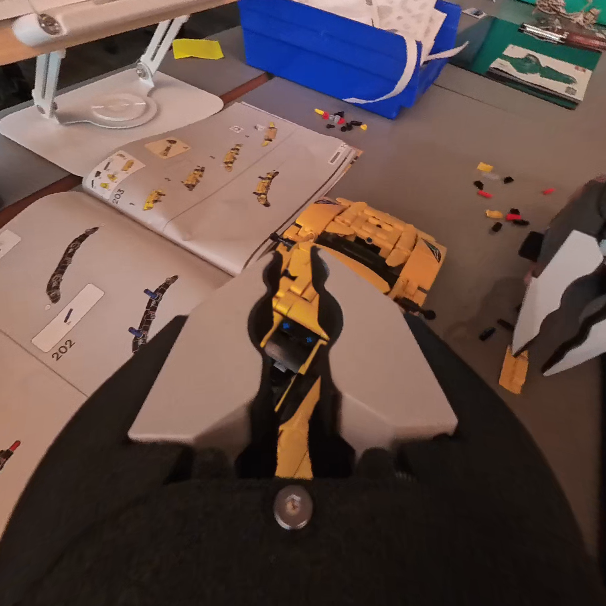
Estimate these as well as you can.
Pixel (x=337, y=50) and pixel (x=467, y=382): which one is nearer to the camera? pixel (x=467, y=382)
If I drew a straight line from pixel (x=337, y=50) to pixel (x=595, y=451), how long would it be? A rough figure will do. 20 inches
Compare the depth of pixel (x=490, y=101) and pixel (x=595, y=451); which is closer to the camera? pixel (x=595, y=451)
What's the 3D distance pixel (x=490, y=101) to pixel (x=143, y=489)? A rough figure will do. 28 inches
Depth reading at pixel (x=11, y=395)? A rough figure will do. 8 inches
